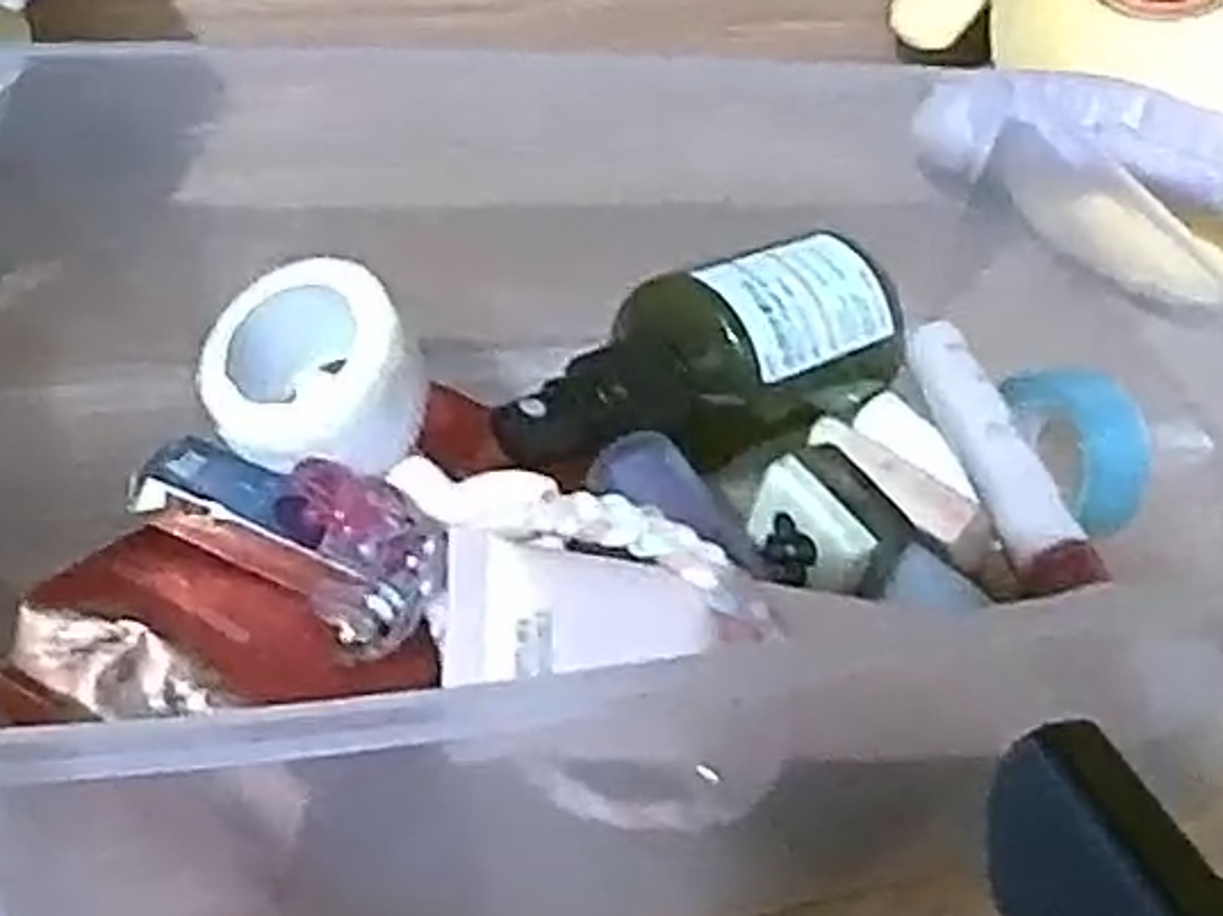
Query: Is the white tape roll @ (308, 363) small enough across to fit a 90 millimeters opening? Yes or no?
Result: Yes
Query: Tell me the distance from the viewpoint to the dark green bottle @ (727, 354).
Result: About 266 millimeters from the camera.
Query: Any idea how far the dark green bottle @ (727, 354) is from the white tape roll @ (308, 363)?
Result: roughly 80 millimeters
